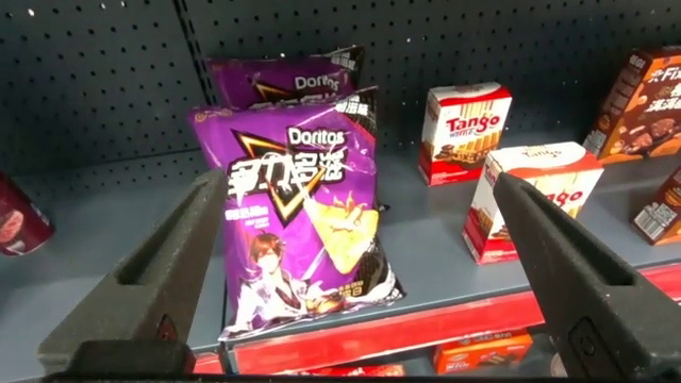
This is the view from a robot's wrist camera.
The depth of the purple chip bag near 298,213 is 33.4 centimeters.
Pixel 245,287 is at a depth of 33.9 centimeters.
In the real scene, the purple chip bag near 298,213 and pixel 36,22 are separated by 38.6 centimeters, point to point.
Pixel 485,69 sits 52.4 centimeters from the camera.
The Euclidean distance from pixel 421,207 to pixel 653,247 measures 28.4 centimeters.
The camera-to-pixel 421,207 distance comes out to 49.8 centimeters.
